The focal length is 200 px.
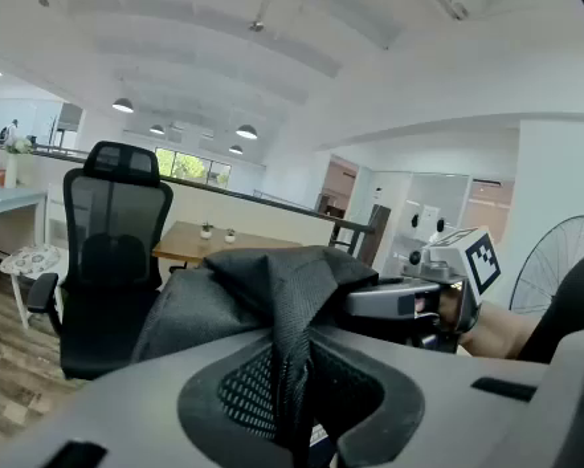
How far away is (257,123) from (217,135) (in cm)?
146.0

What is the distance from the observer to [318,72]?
10.535ft

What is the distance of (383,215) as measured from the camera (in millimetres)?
2066

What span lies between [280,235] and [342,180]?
3.719 metres

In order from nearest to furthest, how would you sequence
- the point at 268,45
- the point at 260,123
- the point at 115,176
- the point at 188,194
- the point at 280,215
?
1. the point at 115,176
2. the point at 188,194
3. the point at 280,215
4. the point at 268,45
5. the point at 260,123

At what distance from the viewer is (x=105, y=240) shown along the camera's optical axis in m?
0.727

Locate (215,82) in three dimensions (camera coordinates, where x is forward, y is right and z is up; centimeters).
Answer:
(369.5, -173.4, 343.1)

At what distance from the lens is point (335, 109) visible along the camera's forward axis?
3.231 meters

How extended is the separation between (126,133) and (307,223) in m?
6.876

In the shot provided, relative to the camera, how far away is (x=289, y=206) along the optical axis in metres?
1.600

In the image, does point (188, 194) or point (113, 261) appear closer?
point (113, 261)

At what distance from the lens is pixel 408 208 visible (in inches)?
146.23

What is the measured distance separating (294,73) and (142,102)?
13.850ft

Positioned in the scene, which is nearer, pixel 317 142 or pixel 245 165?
pixel 317 142

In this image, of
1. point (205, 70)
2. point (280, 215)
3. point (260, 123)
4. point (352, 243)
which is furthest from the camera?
point (260, 123)

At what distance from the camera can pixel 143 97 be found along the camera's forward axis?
3904mm

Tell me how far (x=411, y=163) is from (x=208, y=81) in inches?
189.67

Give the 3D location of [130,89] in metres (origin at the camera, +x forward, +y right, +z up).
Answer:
(3.449, -4.020, 3.595)

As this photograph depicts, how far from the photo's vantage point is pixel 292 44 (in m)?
2.639

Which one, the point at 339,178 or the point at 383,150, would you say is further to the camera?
the point at 339,178

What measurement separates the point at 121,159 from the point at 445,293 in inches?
45.65

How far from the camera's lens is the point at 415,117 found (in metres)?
1.815

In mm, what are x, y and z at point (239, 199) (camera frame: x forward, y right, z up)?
(1425, -390, 254)
